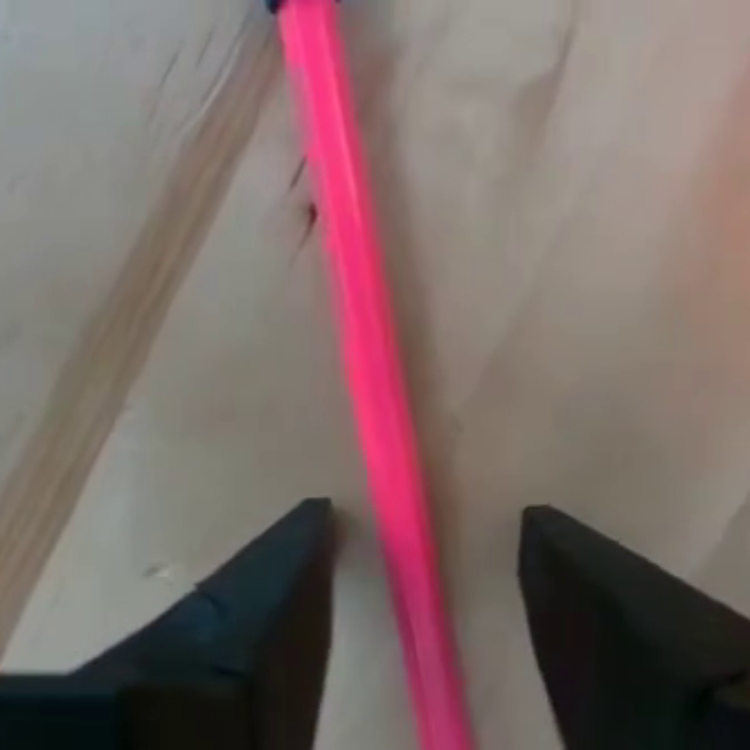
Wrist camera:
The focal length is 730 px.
Required end-effector translation to the pink pencil located at (314, 48)? Use m. -> 0.017 left, 0.067 up, 0.002 forward
